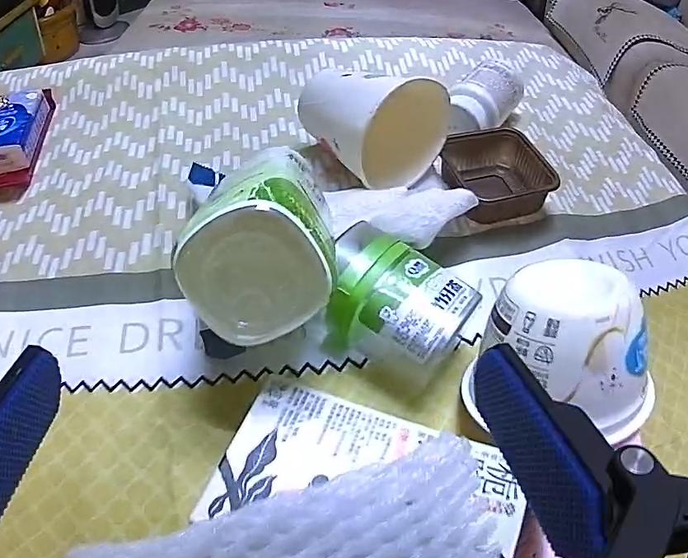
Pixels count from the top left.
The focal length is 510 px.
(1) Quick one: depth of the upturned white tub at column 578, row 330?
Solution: It's about 17.6 cm away.
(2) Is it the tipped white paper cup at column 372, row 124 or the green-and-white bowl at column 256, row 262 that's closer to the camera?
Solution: the green-and-white bowl
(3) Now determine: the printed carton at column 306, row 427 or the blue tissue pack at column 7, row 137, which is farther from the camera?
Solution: I'd go with the blue tissue pack.
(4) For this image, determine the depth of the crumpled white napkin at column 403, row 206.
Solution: Maybe 27.1 cm.
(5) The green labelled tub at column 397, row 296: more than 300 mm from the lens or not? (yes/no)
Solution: no
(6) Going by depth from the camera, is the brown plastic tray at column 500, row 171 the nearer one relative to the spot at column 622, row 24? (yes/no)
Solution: yes
